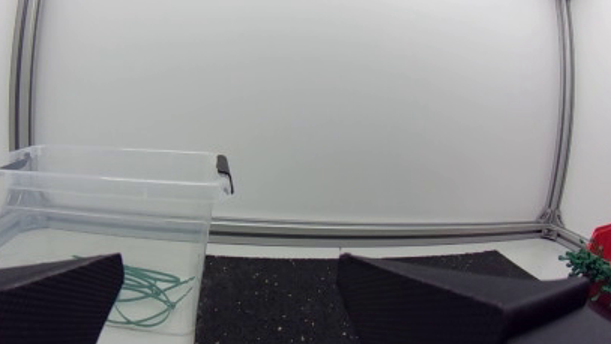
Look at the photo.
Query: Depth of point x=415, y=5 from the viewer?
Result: roughly 64.5 centimeters
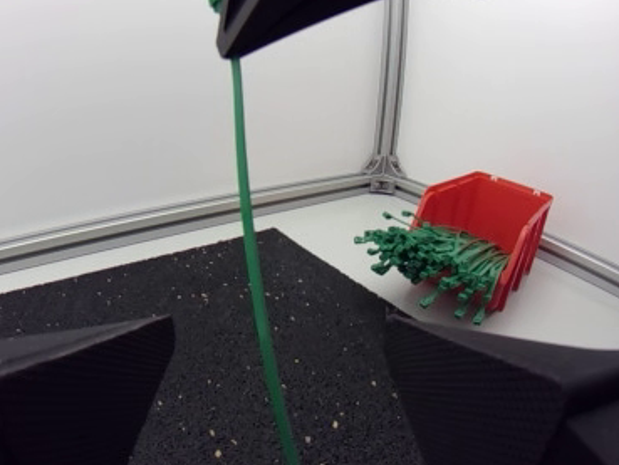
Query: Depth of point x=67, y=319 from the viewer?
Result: roughly 33.7 centimeters
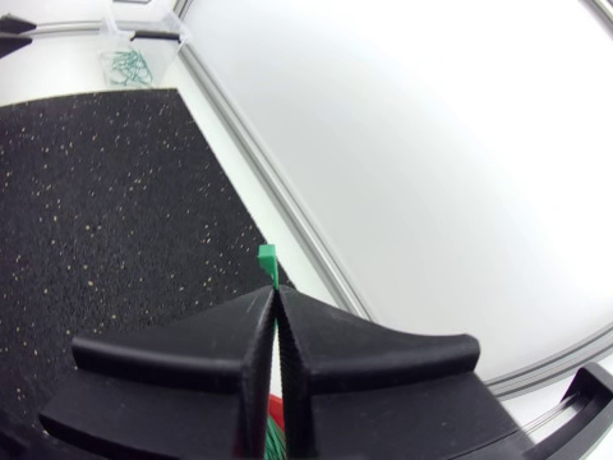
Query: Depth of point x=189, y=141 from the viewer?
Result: roughly 56.7 centimeters
